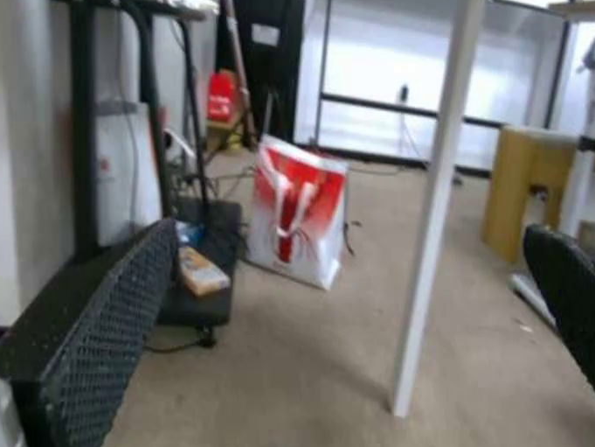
How far away does the spot at pixel x=358, y=410 sit from the point where this was shot? Tell me briefly.
Roughly 35.4 inches from the viewpoint.

Depth-wise, the spot at pixel x=314, y=244 or the spot at pixel x=537, y=383: which comes first? Tell me briefly.
The spot at pixel x=537, y=383 is closest.

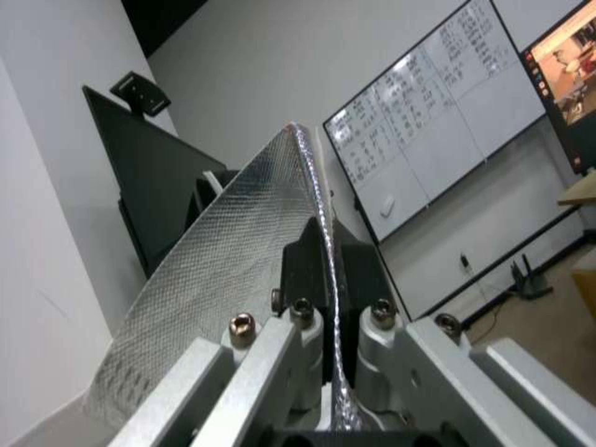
How far away does the spot at pixel x=487, y=203 sit from the point where this was shot? Tell me briefly.
Roughly 103.6 inches from the viewpoint.

Depth-wise, the spot at pixel x=421, y=50 or the spot at pixel x=18, y=307: which comes first? Tell me briefly.
The spot at pixel x=18, y=307 is closest.

